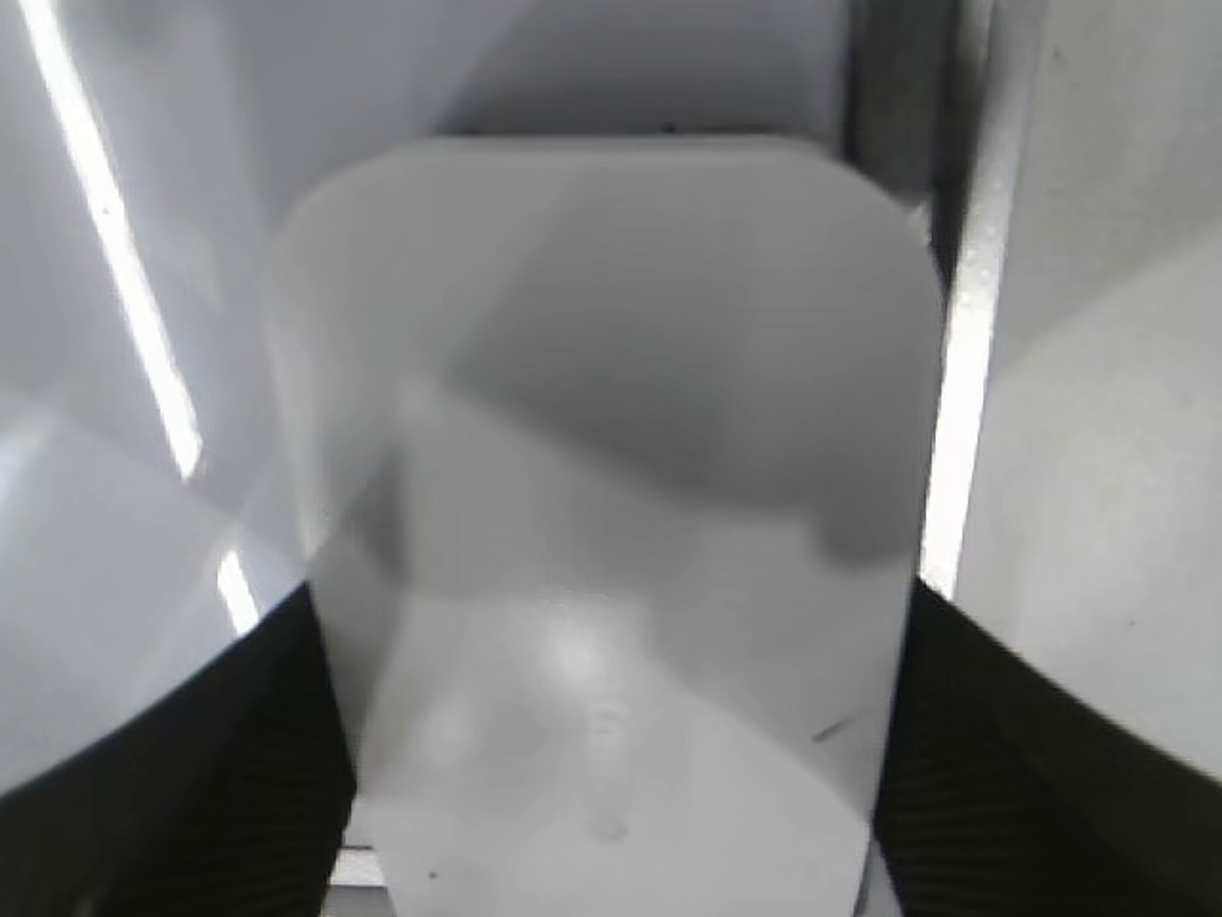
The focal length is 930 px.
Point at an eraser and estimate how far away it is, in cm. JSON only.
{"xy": [611, 516], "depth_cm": 9.2}
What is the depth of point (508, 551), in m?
0.094
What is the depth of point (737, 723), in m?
0.101
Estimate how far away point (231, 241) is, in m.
0.114
